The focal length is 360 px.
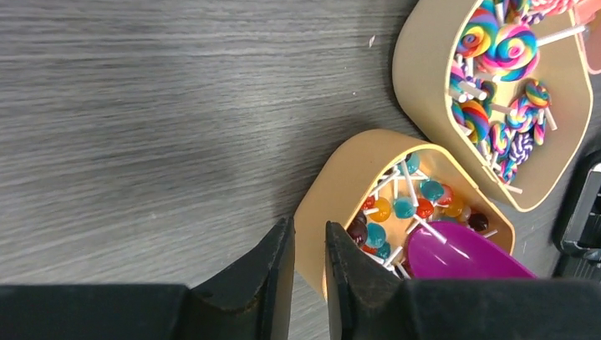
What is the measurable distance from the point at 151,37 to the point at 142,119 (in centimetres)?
3.1

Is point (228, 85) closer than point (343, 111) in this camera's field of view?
Yes

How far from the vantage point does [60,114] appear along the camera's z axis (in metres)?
0.13

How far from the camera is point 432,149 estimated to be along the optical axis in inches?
7.10

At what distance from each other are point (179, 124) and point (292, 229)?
65 mm

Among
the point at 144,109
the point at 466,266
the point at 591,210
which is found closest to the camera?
the point at 144,109

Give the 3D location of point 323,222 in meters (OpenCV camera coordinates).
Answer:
(0.011, 0.025, 0.173)

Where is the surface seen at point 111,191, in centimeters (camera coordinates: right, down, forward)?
(-7.5, 0.9, 14.6)

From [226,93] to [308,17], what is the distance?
2.05 inches

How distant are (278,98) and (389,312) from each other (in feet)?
0.47

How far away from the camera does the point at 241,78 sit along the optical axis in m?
0.16

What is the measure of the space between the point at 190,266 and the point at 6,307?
0.15 metres

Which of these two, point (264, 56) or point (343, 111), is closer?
point (264, 56)

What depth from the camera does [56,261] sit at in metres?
0.14

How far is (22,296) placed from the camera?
34 millimetres

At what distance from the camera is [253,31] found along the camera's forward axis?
0.15 meters

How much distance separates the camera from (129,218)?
0.15 m

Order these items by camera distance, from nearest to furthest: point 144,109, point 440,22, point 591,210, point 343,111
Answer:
point 144,109 < point 440,22 < point 343,111 < point 591,210

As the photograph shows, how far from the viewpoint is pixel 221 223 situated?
0.18 meters

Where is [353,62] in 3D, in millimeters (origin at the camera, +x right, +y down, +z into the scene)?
(27, -56, 188)

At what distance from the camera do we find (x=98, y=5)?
0.12 metres

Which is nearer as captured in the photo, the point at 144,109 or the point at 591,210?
the point at 144,109

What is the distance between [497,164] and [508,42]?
0.409ft
